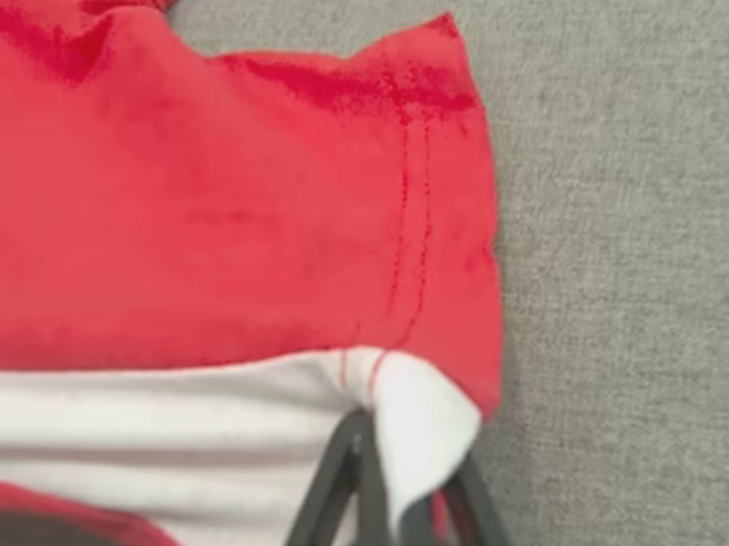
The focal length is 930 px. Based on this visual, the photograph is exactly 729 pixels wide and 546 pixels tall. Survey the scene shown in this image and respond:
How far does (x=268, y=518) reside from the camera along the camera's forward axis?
121 mm

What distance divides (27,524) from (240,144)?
0.085 meters

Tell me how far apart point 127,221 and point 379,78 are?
62 mm

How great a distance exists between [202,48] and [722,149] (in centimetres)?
13.2

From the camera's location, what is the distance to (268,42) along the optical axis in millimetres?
242

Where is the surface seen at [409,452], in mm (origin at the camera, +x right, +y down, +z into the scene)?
(5, 18, 92)

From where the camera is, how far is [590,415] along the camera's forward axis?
5.95 inches

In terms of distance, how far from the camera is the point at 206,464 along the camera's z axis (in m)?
0.124

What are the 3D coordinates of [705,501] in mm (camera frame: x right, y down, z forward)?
(51, 35, 138)

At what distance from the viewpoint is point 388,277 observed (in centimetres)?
16.5

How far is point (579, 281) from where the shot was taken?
169 millimetres

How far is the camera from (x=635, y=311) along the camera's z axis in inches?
6.39

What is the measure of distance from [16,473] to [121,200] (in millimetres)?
77

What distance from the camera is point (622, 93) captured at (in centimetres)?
20.0

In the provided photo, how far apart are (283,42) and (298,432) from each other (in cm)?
14.8

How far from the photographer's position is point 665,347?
15.6 cm

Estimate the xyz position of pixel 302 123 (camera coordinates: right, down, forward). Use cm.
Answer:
(-1.3, -3.2, 20.5)
